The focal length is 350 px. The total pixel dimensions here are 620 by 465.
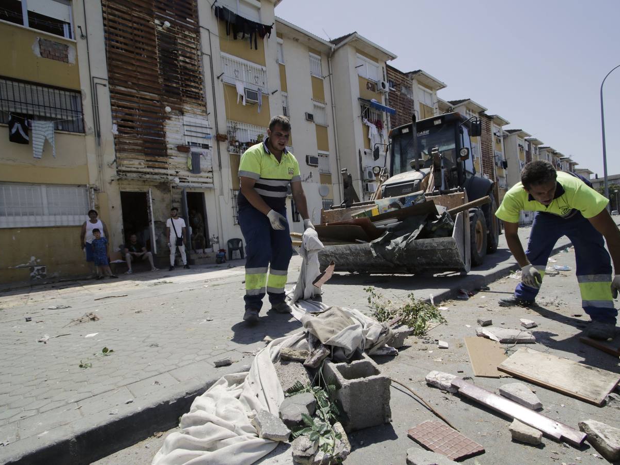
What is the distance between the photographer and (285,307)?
357 centimetres

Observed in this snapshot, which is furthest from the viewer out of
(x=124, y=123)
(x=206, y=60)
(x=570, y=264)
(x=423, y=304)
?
(x=206, y=60)

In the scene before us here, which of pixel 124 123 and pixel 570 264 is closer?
pixel 570 264

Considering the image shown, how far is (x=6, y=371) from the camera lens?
2.46 meters

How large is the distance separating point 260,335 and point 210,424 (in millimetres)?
1295

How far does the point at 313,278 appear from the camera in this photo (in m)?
3.48

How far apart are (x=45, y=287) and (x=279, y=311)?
278 inches

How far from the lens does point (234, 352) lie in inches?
99.3

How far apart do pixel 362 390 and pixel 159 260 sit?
34.6 ft

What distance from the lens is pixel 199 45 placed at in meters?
12.7

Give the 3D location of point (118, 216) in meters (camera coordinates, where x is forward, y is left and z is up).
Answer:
(10.02, 5.64, 0.46)

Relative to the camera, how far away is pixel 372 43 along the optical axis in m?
19.1

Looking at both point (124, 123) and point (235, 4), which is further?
point (235, 4)

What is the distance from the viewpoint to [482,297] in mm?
4373

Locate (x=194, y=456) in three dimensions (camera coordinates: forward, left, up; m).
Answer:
(1.45, 0.49, -0.95)

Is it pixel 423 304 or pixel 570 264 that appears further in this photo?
pixel 570 264

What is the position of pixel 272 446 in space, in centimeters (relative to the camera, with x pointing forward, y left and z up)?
(150, 16, -93)

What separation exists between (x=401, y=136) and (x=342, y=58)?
43.0 feet

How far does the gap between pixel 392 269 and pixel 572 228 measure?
7.89ft

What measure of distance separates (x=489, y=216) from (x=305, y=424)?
722 centimetres

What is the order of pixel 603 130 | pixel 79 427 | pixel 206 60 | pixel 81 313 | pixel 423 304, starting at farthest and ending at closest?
pixel 603 130, pixel 206 60, pixel 81 313, pixel 423 304, pixel 79 427

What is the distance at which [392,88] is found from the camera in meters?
21.7

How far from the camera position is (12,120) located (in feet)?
27.6
